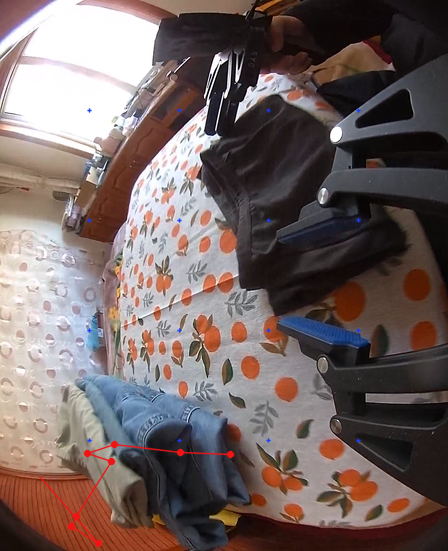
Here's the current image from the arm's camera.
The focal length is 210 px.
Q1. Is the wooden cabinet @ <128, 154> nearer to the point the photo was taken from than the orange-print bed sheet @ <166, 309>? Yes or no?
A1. No.

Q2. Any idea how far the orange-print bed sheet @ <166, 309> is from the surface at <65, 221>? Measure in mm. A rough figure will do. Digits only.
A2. 2131

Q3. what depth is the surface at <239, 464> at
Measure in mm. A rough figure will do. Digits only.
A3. 153

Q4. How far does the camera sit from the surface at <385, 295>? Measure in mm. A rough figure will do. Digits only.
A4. 112

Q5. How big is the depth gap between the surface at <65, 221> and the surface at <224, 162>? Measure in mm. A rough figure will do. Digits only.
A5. 1363

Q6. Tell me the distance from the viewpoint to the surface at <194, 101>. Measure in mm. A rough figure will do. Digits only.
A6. 967

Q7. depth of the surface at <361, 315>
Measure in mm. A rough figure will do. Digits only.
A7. 121

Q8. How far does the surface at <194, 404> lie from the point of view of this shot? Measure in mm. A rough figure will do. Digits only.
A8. 205

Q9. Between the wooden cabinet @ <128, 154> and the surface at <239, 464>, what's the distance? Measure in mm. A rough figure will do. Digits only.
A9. 1709

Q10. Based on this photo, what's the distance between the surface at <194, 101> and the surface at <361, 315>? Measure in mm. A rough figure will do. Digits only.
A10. 1460

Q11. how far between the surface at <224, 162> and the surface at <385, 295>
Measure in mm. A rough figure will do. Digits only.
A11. 216

